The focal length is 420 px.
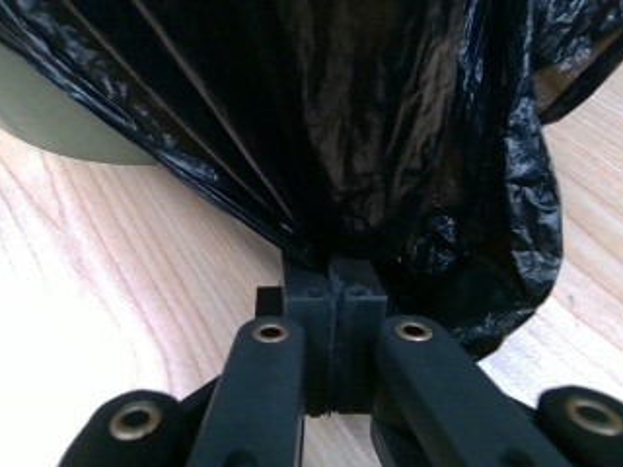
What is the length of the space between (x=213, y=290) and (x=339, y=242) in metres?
0.046

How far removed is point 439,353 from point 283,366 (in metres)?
0.024

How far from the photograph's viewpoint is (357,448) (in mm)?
82

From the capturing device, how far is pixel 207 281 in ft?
0.375

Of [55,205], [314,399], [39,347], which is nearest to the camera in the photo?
[314,399]

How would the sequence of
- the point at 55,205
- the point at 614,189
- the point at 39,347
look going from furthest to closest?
the point at 614,189
the point at 55,205
the point at 39,347

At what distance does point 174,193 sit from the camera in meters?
0.128

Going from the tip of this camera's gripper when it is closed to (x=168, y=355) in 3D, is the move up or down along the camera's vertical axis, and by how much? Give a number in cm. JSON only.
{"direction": "down", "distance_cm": 2.4}

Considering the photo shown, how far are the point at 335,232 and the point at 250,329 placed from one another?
0.081 ft

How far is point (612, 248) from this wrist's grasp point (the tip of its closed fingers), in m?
0.090

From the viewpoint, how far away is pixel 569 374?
110 mm

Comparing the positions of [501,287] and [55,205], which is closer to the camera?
[501,287]

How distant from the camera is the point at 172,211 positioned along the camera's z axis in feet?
0.411

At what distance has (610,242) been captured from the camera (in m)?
0.132

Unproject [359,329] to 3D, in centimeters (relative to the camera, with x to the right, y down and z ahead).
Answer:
(0.8, 1.7, 7.7)

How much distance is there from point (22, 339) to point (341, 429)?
0.082 metres

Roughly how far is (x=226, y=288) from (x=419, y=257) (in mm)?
54

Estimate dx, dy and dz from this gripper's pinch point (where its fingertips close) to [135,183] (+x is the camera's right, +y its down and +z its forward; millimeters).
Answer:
(-57, -22, 17)

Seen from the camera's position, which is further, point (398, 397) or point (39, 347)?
point (39, 347)

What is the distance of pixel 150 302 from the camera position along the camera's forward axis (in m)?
0.110

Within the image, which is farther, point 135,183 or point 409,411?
point 135,183

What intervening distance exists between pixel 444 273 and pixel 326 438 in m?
0.039

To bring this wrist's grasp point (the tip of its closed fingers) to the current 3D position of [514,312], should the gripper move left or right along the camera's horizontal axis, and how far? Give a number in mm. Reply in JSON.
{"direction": "right", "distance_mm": 35}

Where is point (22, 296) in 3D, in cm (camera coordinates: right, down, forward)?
(-7.7, 1.7, 10.7)

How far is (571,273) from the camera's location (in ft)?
0.411

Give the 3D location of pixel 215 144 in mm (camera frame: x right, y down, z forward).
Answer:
(-17, -16, 73)

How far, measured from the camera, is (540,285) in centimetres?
7.5
